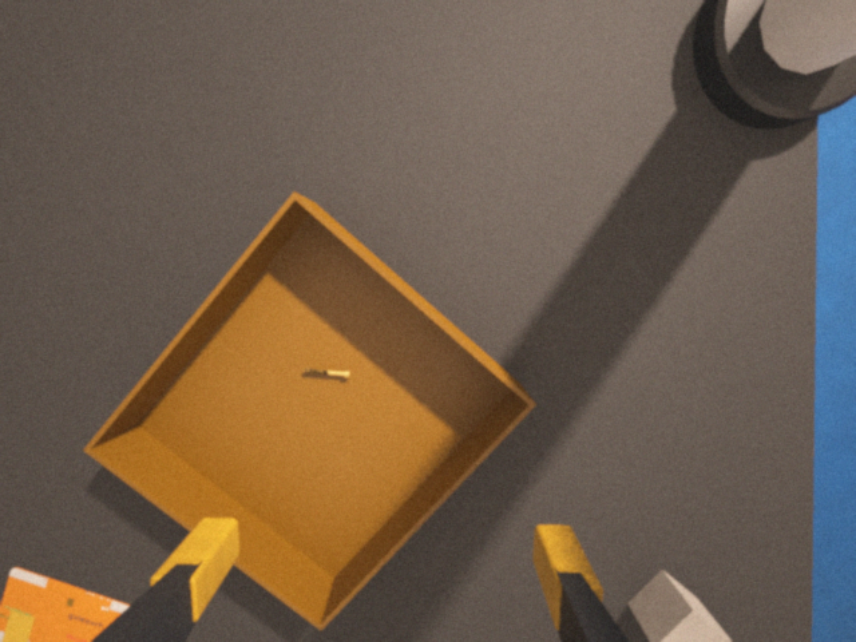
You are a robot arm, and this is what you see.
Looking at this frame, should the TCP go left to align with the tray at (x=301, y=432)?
Yes
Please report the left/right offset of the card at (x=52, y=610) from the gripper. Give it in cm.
Left 22.9 centimeters
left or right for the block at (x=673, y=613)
Right
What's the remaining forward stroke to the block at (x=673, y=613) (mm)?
119 millimeters
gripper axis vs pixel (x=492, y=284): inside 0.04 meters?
No
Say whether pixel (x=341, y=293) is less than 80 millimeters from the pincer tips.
No
